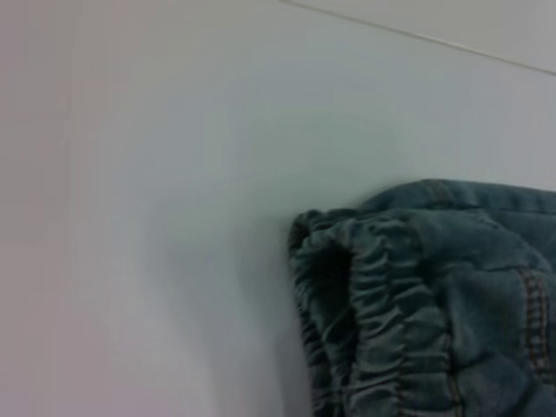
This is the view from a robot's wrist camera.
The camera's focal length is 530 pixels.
Pixel x=274, y=128 is at a depth of 28.4 cm.
The camera depth at pixel x=149, y=133 is 25.2 cm.
Between pixel x=245, y=221 and pixel x=325, y=46, the object deeper in the scene is pixel x=325, y=46.
Of pixel x=441, y=136 and pixel x=56, y=135, the one with the larger depth is pixel x=441, y=136.
From the viewpoint of this photo, pixel x=294, y=202 is 26.4 cm away.
